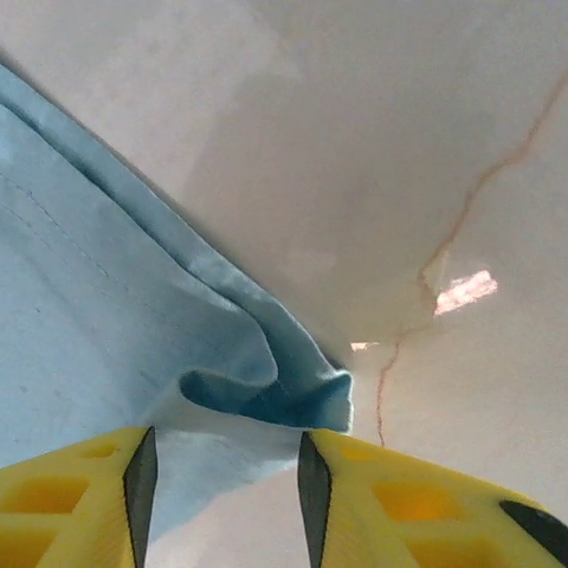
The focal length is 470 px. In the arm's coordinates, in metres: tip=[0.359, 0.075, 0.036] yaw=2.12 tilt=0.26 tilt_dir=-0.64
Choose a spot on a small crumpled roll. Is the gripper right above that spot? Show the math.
Small crumpled roll: at (282, 397)
Spot straight below the gripper: (246, 390)
Offset right in the image ≈ 0.008 m
Offset up in the image ≈ -0.002 m
Image right, in the arm's axes = (cos(yaw), sin(yaw)) = (cos(2.12), sin(2.12)) = (-0.522, 0.853)
Image up, in the arm's axes = (-sin(yaw), cos(yaw)) = (-0.853, -0.522)
Move = offset right * image right + offset up * image up = 0.008 * (-0.522, 0.853) + (-0.002) * (-0.853, -0.522) = (-0.002, 0.008) m
Goal = tip + move = (0.359, 0.075) + (-0.002, 0.008) = (0.357, 0.083) m
Distance to move = sqrt((-0.002)^2 + 0.008^2) = 0.008 m
Lined up (within 0.02 m)? 0.008 < 0.02, so yes
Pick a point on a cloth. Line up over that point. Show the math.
Cloth: at (23, 296)
Spot straight below the gripper: (246, 390)
Offset right in the image ≈ -0.059 m
Offset up in the image ≈ 0.014 m
Image right, in the arm's axes = (cos(yaw), sin(yaw)) = (cos(2.12), sin(2.12)) = (-0.522, 0.853)
Image up, in the arm's axes = (-sin(yaw), cos(yaw)) = (-0.853, -0.522)
Move = offset right * image right + offset up * image up = -0.059 * (-0.522, 0.853) + 0.014 * (-0.853, -0.522) = (0.019, -0.058) m
Goal = tip + move = (0.359, 0.075) + (0.019, -0.058) = (0.378, 0.017) m
Distance to move = sqrt(0.019^2 + (-0.058)^2) = 0.061 m
Already lined up (within 0.02 m)? 0.061 >= 0.02, so no
